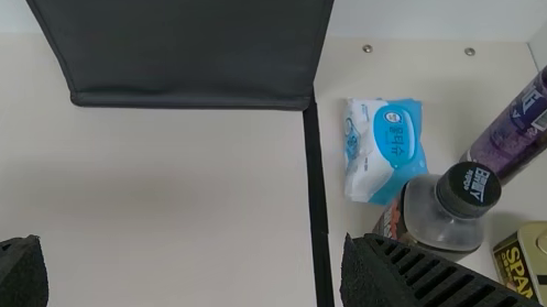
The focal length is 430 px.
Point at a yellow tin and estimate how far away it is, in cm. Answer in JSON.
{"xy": [538, 264], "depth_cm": 41.8}
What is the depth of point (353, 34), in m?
0.60
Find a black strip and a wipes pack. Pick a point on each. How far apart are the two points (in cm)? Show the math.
Black strip: pixel (324, 264), depth: about 45.9 cm
Wipes pack: pixel (384, 149), depth: about 45.8 cm
Difference in the image plane: about 13.9 cm
Depth difference = 45.9 - 45.8 = 0.1 cm
Straight-line distance = sqrt(difference in the image plane^2 + depth difference^2) = sqrt(13.9^2 + 0.1^2) = 13.9 cm
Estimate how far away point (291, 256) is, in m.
0.46
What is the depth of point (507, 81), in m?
0.58
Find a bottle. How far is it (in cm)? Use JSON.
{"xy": [439, 215], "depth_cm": 33.3}
